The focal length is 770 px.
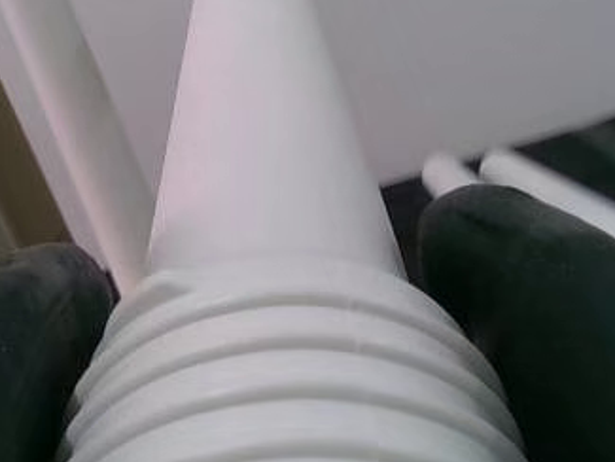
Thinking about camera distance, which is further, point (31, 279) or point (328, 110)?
point (328, 110)

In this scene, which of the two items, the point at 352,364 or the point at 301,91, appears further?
the point at 301,91

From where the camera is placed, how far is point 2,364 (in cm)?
6.4

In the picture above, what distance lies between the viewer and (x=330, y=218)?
0.300ft

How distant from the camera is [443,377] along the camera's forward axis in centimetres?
6.7

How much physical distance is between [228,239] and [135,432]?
30 millimetres

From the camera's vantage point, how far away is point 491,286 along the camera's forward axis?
0.080 meters

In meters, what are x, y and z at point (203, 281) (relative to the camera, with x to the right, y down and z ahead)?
(-0.010, 0.005, 0.074)

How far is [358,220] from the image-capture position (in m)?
0.094

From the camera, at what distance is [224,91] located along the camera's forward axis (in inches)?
4.39

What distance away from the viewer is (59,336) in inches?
2.83

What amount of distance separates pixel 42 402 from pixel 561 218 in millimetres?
54

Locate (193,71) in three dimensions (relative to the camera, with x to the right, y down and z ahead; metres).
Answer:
(-0.019, -0.026, 0.124)

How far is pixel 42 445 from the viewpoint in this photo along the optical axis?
0.067 m

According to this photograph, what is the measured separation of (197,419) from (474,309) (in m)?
0.034

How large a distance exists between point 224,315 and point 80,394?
0.016 m

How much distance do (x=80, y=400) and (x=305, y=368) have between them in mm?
23

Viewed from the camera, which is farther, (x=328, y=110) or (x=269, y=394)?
(x=328, y=110)

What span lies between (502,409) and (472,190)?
3.3cm

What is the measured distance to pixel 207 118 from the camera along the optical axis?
108 millimetres

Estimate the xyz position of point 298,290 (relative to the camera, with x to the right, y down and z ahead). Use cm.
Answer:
(-0.1, 0.5, 6.9)
